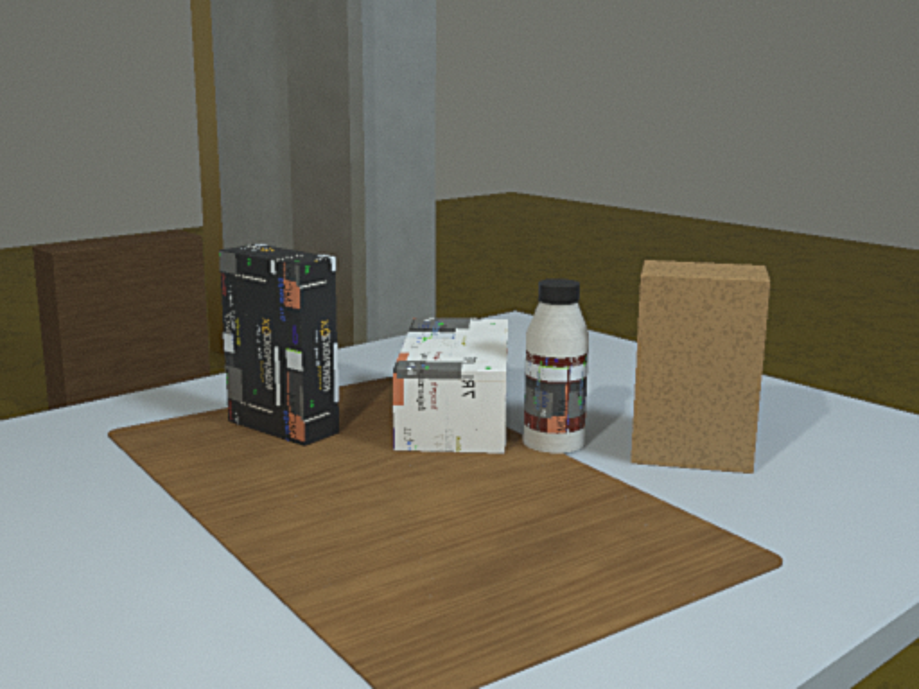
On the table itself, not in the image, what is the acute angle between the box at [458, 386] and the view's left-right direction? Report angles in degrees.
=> about 87°
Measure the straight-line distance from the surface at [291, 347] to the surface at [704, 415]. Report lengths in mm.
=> about 300 mm
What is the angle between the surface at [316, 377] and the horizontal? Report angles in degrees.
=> about 90°
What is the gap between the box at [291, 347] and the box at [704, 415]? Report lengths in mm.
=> about 222 mm
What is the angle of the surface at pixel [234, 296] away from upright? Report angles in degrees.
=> about 0°
